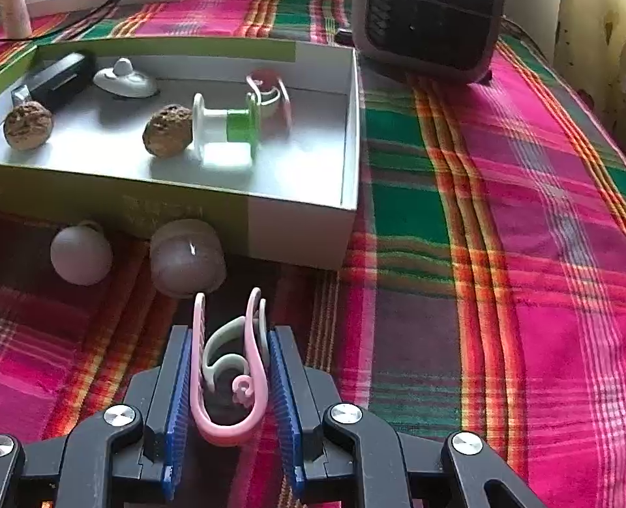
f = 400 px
Operator: whether the point at <257, 499> is farther from the viewer than the frosted round cap seen at <187, 256>
Robot: No
Operator: whether the point at <305, 211> is farther from the viewer than the pink clip seen at <229, 380>
Robot: Yes
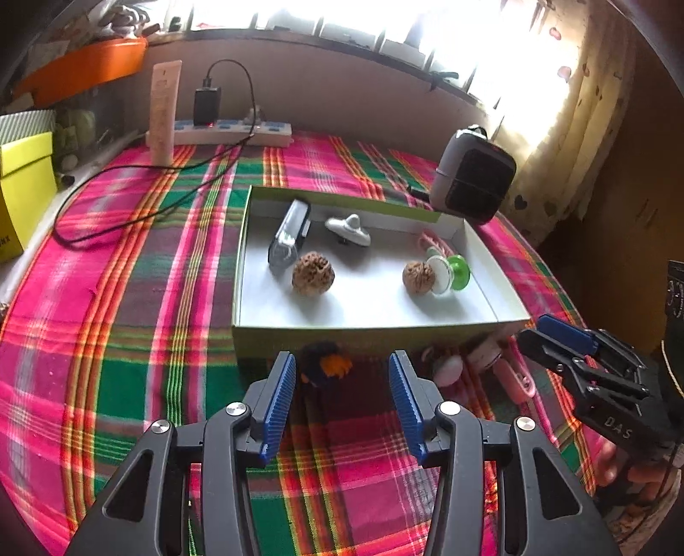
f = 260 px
Operator: whether the shallow box seen at <364, 338> is farther from the viewer than the point at <305, 449>
Robot: Yes
Operator: whether the point at <168, 395> is farther from the viewer than the point at <441, 317>
Robot: No
